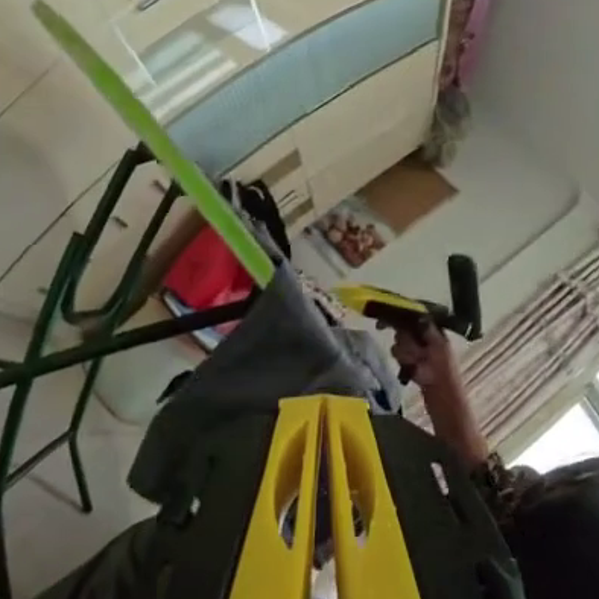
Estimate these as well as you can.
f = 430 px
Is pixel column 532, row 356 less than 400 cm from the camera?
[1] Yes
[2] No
1
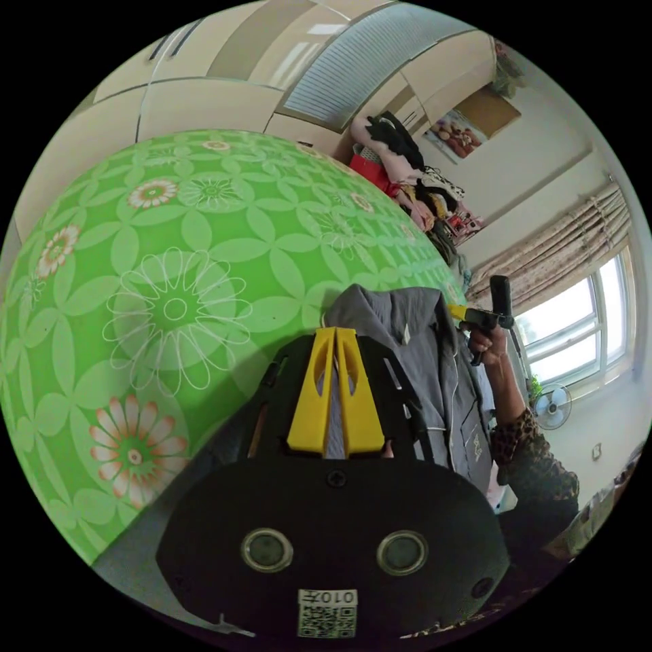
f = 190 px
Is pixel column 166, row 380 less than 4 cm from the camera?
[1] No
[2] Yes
1
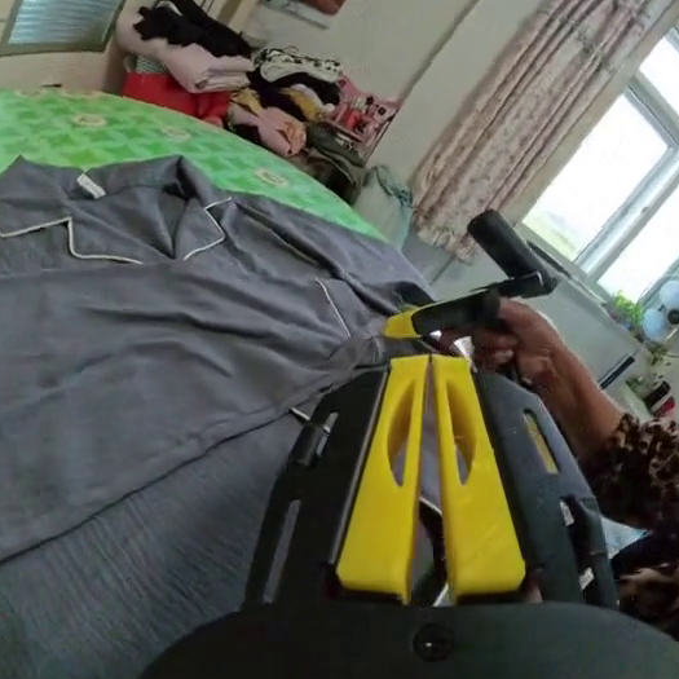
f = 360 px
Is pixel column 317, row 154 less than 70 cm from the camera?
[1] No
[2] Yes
1
